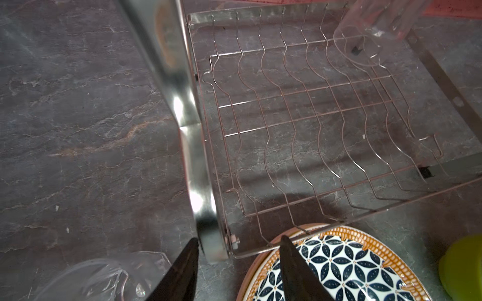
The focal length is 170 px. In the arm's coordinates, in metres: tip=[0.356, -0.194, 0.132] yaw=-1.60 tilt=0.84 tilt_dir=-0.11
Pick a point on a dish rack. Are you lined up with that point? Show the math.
Dish rack: at (313, 130)
Going straight down, the gripper lands at: (228, 233)
Offset right in the image ≈ 0.132 m
Offset up in the image ≈ 0.136 m
Image right, in the arm's axes = (cos(yaw), sin(yaw)) = (cos(-1.60), sin(-1.60)) = (-0.029, -1.000)
Image up, in the arm's axes = (-sin(yaw), cos(yaw)) = (1.000, -0.029)
Move = offset right × image right + offset up × image up = 0.132 × (-0.029, -1.000) + 0.136 × (1.000, -0.029) = (0.132, -0.136) m
Goal = tip + move = (0.356, -0.194) + (0.132, -0.136) = (0.488, -0.330) m
Distance to move = √(0.132² + (-0.136)²) = 0.190 m
Lined up (within 0.02 m)? 0.190 ≥ 0.02, so no
